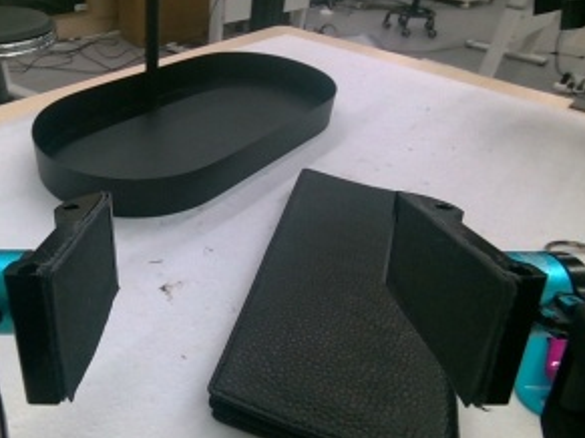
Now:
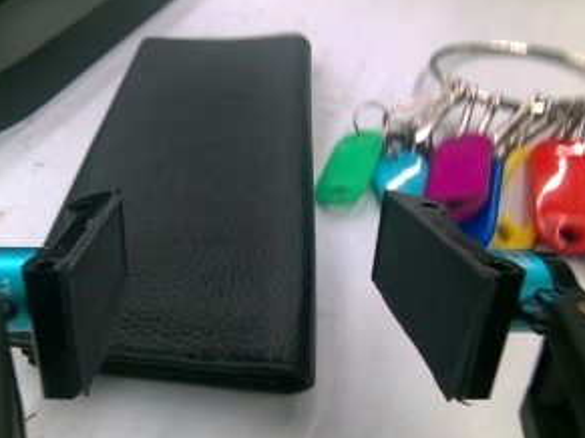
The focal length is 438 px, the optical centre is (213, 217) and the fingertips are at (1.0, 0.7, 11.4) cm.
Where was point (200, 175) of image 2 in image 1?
[360, 299]
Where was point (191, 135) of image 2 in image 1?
[350, 263]
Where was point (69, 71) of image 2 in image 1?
[235, 177]
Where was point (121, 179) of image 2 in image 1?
[295, 285]
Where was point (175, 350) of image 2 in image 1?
out of view
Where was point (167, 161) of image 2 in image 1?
[333, 280]
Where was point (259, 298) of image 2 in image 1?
[417, 413]
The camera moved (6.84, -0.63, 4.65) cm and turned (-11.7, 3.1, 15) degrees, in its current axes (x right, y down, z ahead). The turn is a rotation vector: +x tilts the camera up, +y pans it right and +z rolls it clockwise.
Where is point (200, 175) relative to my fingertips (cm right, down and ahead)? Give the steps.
Match in image 1: (360, 299)
Lens distortion: small
Corrected for the turn = (360, 299) rotated by (11.7, -3.1, -15) degrees = (337, 172)
Parallax in x = 337 − 200 = 137 px
Pixels from centre = 337 − 213 = 124 px
Depth = (focal length × move right − pixels from centre × move ahead) / parallax = (438 × 6.84 − 124 × 4.65) / 137 = (2995.92 − 576.6) / 137 = 2419.32 / 137 = 17.7 cm
Right of the camera = (x − centre x) × depth / focal length = (200 − 213) × 17.7 / 438 = -0.5 cm
Down from the camera = (y − centre y) × depth / focal length = (175 − 217) × 17.7 / 438 = -1.7 cm
Offset = (right, down, depth) − fingertips = (-0.5, -1.7, 17.7) − (1.0, 0.7, 11.4) = (-1.5, -2.4, 6.3) cm
If I closed now, would that point be between the fingertips? no
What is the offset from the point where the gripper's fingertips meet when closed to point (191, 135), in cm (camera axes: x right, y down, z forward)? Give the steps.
Match in image 1: (350, 263)
Lens distortion: small
Corrected for the turn = (350, 263) rotated by (11.7, -3.1, -15) degrees = (321, 140)
Parallax in x = 321 − 191 = 130 px
Pixels from centre = 321 − 213 = 108 px
Depth = (focal length × move right − pixels from centre × move ahead) / parallax = (438 × 6.84 − 108 × 4.65) / 130 = (2995.92 − 502.2) / 130 = 2493.72 / 130 = 19.2 cm
Right of the camera = (x − centre x) × depth / focal length = (191 − 213) × 19.2 / 438 = -1.0 cm
Down from the camera = (y − centre y) × depth / focal length = (135 − 217) × 19.2 / 438 = -3.6 cm
Offset = (right, down, depth) − fingertips = (-1.0, -3.6, 19.2) − (1.0, 0.7, 11.4) = (-2.0, -4.3, 7.8) cm
If I closed now, would that point be between the fingertips? no
